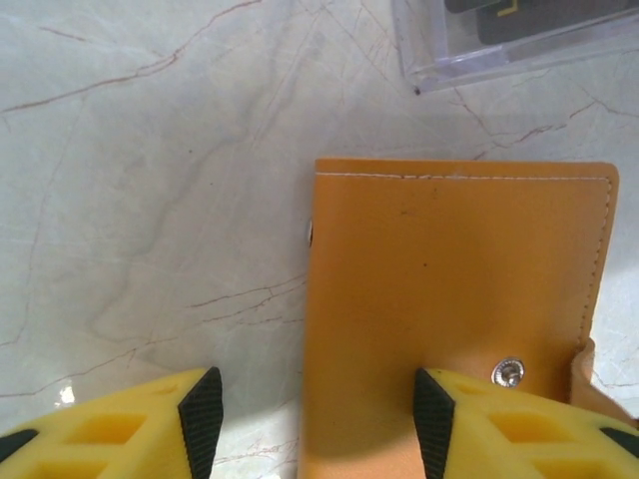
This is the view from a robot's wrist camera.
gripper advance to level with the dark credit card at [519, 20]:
0.9 inches.
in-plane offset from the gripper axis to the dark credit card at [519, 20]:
1.6 inches right, 3.1 inches up.
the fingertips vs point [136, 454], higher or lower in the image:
Higher.
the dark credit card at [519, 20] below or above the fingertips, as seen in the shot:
Above.
